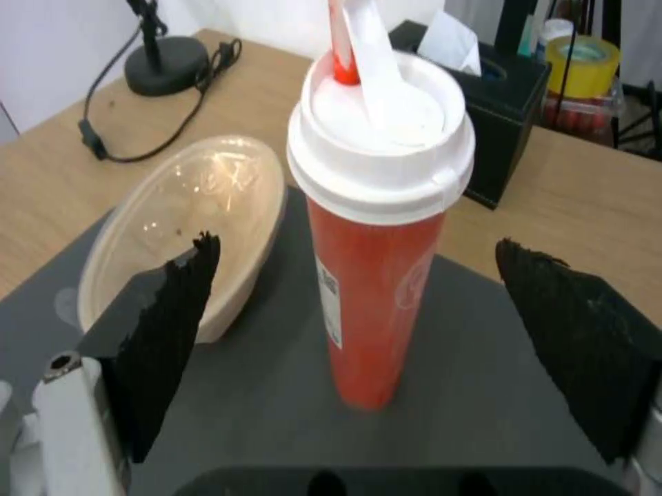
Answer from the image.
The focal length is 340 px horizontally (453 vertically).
distance from camera to pixel (484, 182)	39.0 cm
pixel (425, 260) vs pixel (114, 202) nearer camera	pixel (425, 260)
farther item, pixel (509, 122) vs the cup located at (375, 275)	pixel (509, 122)
camera-to-pixel (485, 275) distance	34.2 cm
